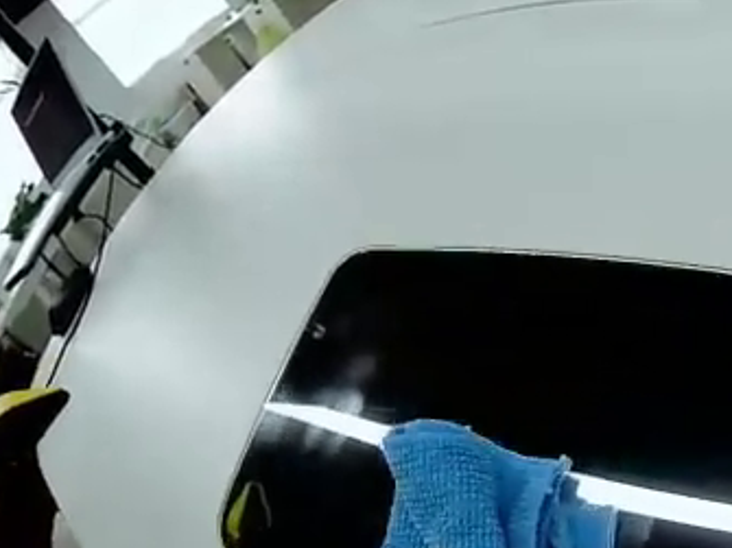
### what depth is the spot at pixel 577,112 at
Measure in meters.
It's about 0.237 m away.

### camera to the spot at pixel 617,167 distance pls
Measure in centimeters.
Around 19.4 cm.

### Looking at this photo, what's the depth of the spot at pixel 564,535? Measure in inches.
The spot at pixel 564,535 sits about 3.6 in away.

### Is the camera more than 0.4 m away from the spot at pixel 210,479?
no

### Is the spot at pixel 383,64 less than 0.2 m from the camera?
no

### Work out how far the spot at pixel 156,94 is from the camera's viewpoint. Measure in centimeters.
It's about 412.6 cm away.

